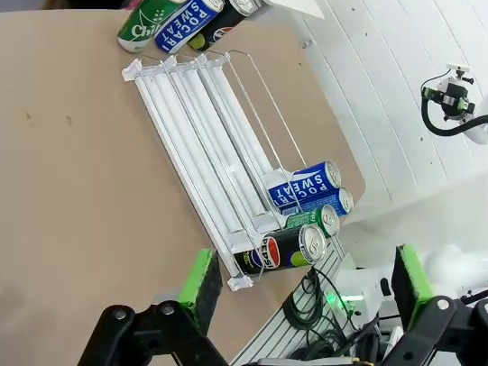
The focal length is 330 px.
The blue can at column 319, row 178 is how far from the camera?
Looks like 21.4 inches.
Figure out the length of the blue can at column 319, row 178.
I'd put the blue can at column 319, row 178 at 5.2 inches.
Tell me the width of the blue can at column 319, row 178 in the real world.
Maybe 2.2 inches.
